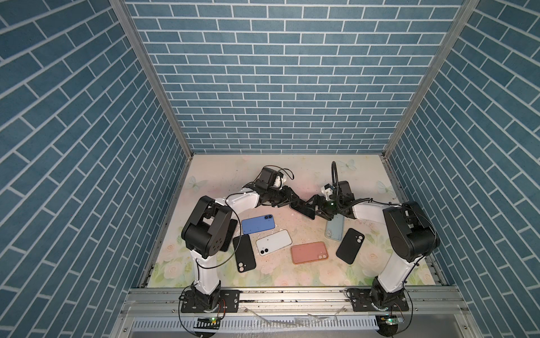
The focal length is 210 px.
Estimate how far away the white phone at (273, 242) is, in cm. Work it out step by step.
Real size ≈ 15.3 cm
Endpoints: (256, 248), (290, 235)
Size in the image = sqrt((290 - 256)^2 + (248 - 235)^2) = 36 px
Depth = focal length * real size / size in the image = 210 * 15.3 / 36 = 89.2 cm
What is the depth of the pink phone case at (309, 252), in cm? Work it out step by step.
Real size ≈ 15.5 cm
Endpoints: (291, 254), (327, 250)
Size in the image = sqrt((327 - 291)^2 + (254 - 250)^2) = 36 px
Depth = focal length * real size / size in the image = 210 * 15.5 / 36 = 90.4 cm
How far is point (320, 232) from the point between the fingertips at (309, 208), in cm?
11.6
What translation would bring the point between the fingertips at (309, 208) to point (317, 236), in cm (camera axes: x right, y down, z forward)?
3.2, 11.4, -4.6
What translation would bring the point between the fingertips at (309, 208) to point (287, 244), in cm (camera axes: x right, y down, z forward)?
-10.4, 14.2, -7.3
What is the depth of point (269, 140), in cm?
119.5
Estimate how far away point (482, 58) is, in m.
0.682
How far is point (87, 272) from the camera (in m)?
0.600
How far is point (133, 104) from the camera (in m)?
0.801
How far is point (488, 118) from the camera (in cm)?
66.3
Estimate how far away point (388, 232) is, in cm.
54.0
